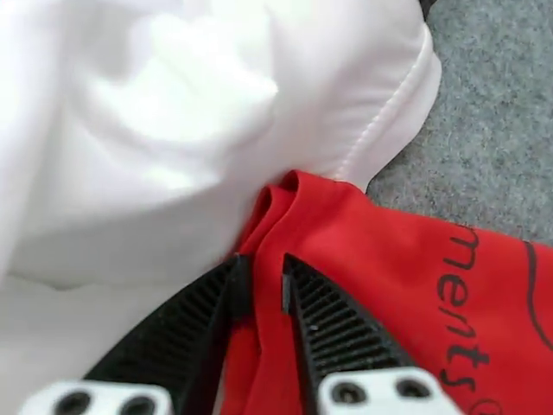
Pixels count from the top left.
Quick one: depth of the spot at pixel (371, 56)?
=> 11.5 centimetres.
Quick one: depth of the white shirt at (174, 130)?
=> 7.3 centimetres.
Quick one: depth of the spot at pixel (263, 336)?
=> 12.4 centimetres.
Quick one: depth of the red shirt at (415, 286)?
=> 13.5 centimetres.
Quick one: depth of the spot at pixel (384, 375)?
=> 7.6 centimetres.
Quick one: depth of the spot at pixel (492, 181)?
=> 17.9 centimetres.
